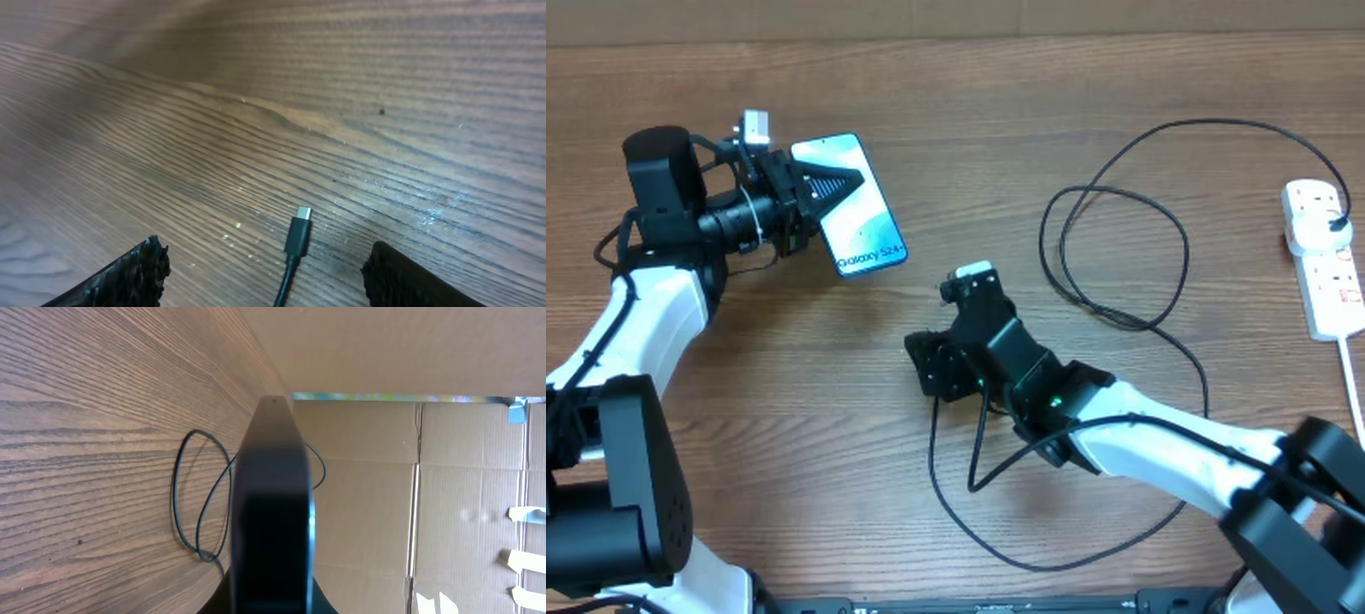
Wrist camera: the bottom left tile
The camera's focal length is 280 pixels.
The Euclidean distance from the dark blur before bright cardboard at (384, 477) to the point at (129, 423) measures 884 millimeters.
The distance from the point at (241, 411) to the point at (51, 443) is 373 millimeters.
Relative to the camera, the dark blur before bright cardboard at (384, 477) sits at a depth of 972 millimeters.
The point at (49, 595) has a depth from the camera of 204 millimeters.
The distance from the camera to the point at (301, 321) comes out to 539 millimeters.
Relative to the camera, the point at (51, 443) sits at a depth of 200 millimeters.
